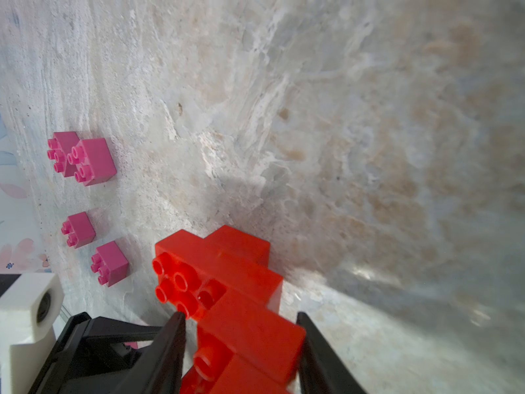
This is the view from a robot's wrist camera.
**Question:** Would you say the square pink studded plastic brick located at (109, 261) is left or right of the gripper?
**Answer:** left

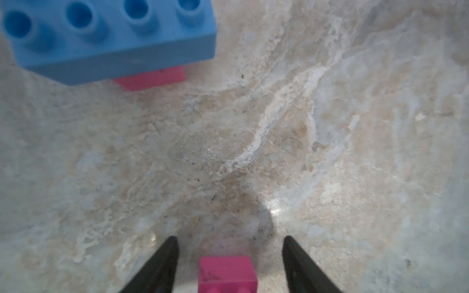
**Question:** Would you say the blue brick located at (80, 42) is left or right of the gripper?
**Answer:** left

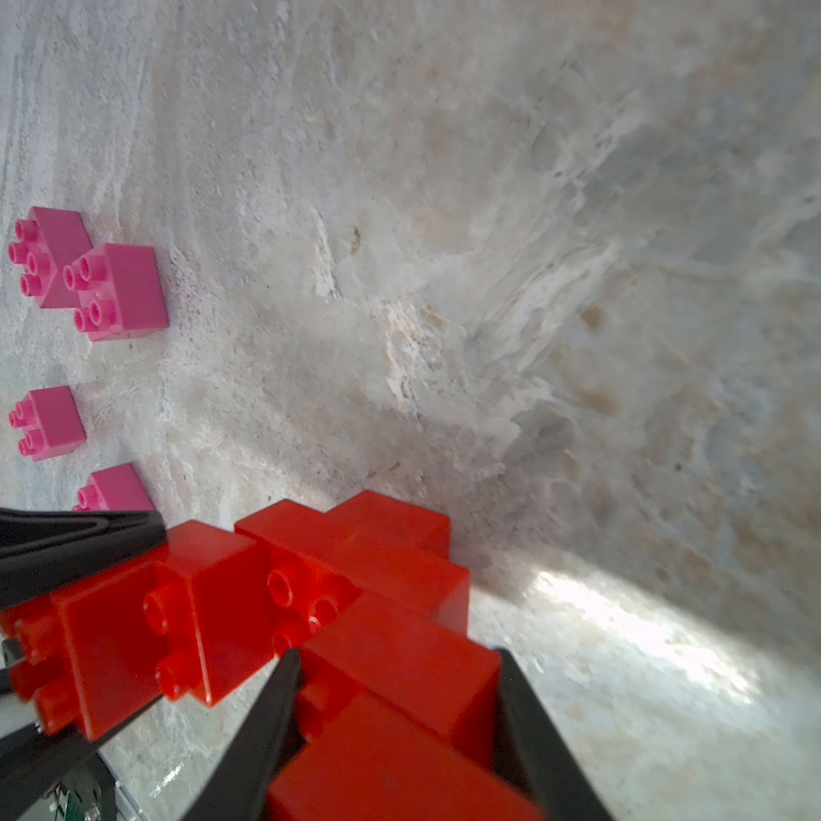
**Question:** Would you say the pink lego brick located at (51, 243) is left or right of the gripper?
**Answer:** left

